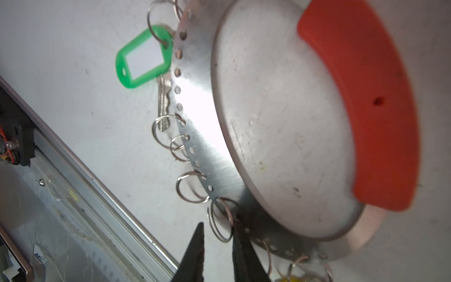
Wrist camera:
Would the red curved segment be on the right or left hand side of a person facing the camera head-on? left
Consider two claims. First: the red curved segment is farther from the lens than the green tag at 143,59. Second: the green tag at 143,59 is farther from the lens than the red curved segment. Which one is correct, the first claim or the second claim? the second claim
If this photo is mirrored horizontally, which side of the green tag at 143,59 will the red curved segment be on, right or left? left
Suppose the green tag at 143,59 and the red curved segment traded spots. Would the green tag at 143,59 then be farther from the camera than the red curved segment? no
